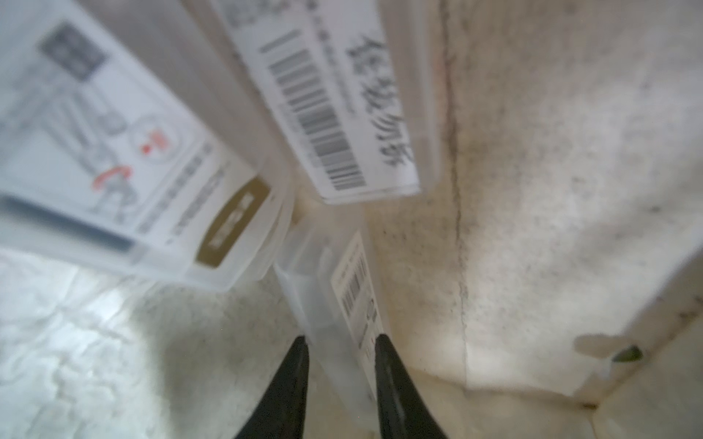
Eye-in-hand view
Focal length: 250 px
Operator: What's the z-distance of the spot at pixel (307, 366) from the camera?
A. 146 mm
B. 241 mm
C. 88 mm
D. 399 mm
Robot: C.
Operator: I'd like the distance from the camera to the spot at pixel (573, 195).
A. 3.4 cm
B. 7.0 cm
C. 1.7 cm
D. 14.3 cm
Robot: B.
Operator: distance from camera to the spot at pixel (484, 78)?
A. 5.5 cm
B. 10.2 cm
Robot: A.
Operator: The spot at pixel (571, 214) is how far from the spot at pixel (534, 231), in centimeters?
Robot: 1.1 cm
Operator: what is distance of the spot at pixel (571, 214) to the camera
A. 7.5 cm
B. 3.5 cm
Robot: A.
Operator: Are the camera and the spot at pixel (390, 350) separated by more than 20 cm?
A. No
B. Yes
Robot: A.
